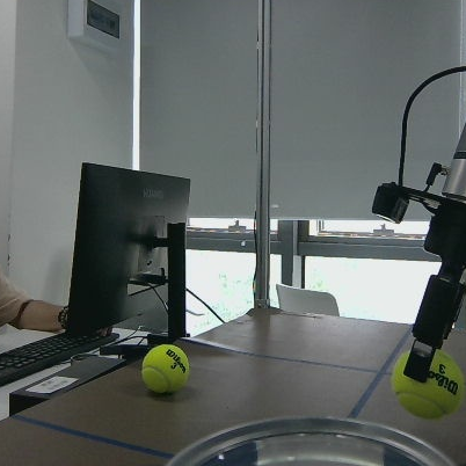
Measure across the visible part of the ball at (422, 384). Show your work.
Actual size: about 7.3 cm
Edge pixels: (392, 384), (464, 384)
Size in pixels = 464 - 392 = 72 px
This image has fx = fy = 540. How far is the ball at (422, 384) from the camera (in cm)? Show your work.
Depth = focal length * actual size / size in pixels = 540 * 7.3 / 72 = 54.8 cm
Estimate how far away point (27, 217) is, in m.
2.226
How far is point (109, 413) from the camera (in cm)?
70.5
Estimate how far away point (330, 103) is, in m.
2.587
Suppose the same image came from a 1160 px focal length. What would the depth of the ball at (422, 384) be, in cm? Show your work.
Depth = focal length * actual size / size in pixels = 1160 * 7.3 / 72 = 117.6 cm
